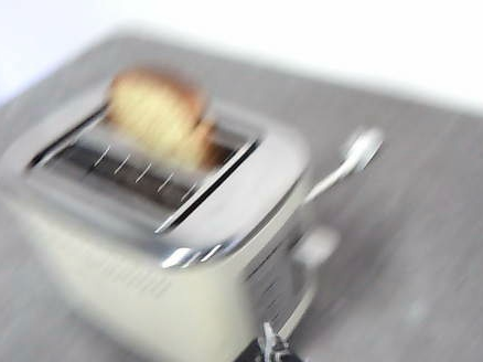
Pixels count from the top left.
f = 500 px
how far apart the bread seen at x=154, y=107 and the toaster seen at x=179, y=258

5.6 in

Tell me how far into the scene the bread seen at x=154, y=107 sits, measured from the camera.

15.6 in

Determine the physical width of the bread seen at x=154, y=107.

2.6 in

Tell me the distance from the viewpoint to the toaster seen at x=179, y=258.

12.9 in

